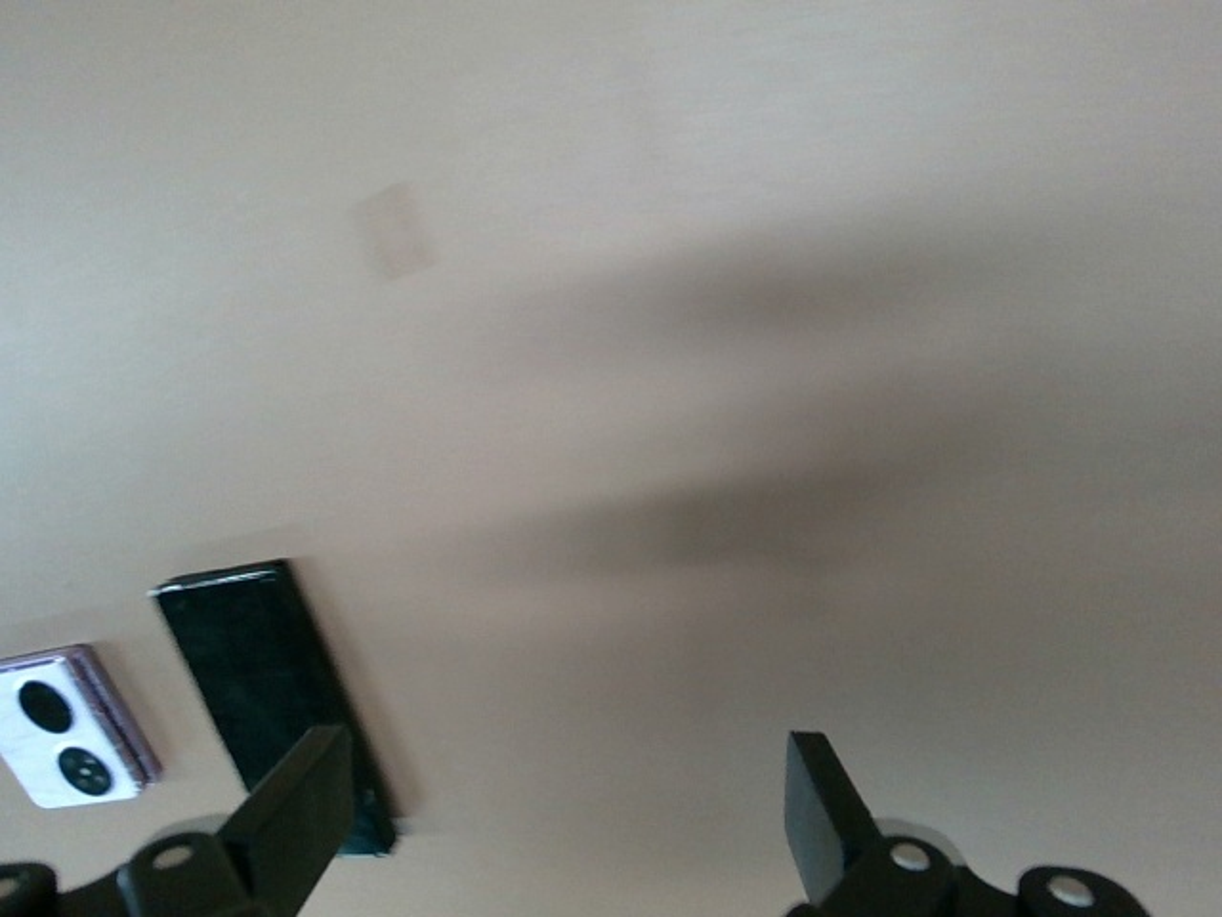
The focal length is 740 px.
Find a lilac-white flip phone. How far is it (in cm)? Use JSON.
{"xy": [67, 726], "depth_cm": 36.9}
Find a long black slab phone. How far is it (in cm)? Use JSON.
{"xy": [258, 688], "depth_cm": 34.1}
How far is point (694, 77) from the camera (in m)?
0.225
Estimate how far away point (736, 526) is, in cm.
27.5
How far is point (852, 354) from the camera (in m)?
0.245
